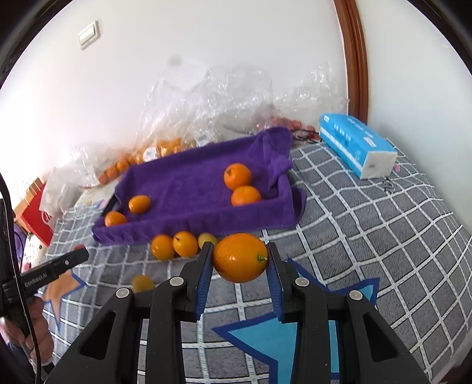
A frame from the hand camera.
Query: Hey, could you tell me where the blue tissue pack sits relative to the gripper camera? Give me x, y, z in inches, with the axes defined as x right, y down, z forward.
Result: (7.3, -3.4, 9.1)
